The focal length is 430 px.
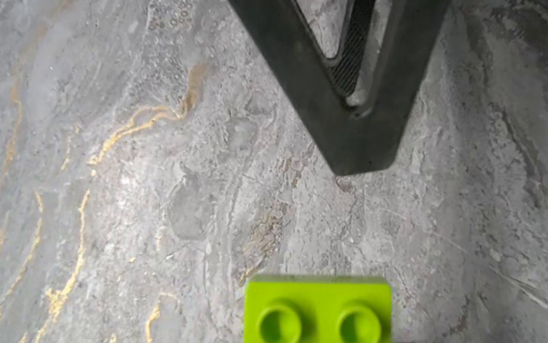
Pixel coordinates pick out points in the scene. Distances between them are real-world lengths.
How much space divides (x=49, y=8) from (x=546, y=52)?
0.888 ft

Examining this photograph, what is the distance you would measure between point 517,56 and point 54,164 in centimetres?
24.2

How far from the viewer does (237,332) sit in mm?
192

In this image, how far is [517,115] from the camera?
0.204 meters

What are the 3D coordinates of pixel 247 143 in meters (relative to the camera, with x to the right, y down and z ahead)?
(-0.012, -0.013, 0.216)

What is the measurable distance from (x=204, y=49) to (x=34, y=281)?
0.435 feet

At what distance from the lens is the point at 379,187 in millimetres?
203

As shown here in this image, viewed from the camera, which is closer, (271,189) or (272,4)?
(272,4)

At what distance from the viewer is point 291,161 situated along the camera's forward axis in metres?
0.211

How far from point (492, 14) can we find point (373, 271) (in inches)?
5.72

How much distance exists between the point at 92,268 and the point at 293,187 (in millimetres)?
100

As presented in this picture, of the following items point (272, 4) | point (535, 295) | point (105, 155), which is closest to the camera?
point (272, 4)

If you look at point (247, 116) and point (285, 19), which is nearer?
point (285, 19)

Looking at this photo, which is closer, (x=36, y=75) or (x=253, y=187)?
(x=253, y=187)

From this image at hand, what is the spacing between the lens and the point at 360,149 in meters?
0.103

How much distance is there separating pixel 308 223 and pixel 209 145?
0.203ft

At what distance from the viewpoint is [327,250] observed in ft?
0.647

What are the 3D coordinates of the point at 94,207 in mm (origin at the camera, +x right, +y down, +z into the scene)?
(-85, 16, 215)

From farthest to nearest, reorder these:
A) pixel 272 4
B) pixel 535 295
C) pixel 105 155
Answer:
pixel 105 155 → pixel 535 295 → pixel 272 4

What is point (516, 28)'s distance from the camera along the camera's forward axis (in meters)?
0.217

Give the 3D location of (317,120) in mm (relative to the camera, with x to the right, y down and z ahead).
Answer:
(11, -11, 99)

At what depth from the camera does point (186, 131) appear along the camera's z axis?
22.1 cm

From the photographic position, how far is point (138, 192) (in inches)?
8.47
